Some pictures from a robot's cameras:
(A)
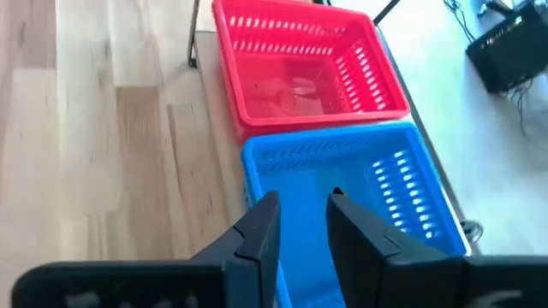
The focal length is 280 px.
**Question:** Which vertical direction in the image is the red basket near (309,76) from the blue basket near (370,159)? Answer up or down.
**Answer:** up

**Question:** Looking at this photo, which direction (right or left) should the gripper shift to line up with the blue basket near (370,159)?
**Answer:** right

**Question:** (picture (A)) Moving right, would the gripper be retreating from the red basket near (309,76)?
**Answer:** nope

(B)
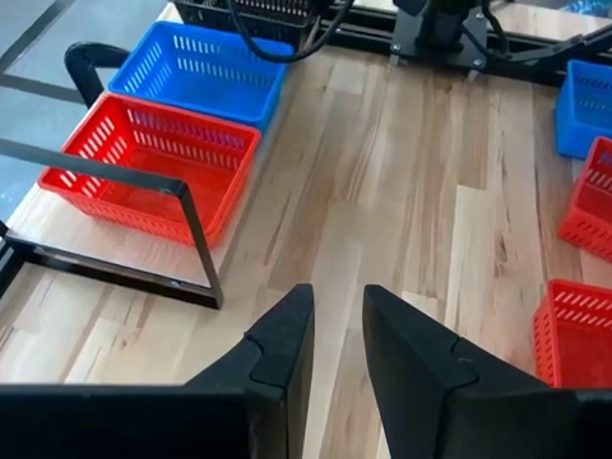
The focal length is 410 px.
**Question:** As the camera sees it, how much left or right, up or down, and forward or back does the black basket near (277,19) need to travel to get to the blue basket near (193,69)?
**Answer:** 10.0 cm left / 3.9 cm down / 3.5 cm forward

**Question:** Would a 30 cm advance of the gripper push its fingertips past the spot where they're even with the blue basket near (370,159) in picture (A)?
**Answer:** yep

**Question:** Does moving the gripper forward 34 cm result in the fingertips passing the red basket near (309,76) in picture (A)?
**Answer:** yep

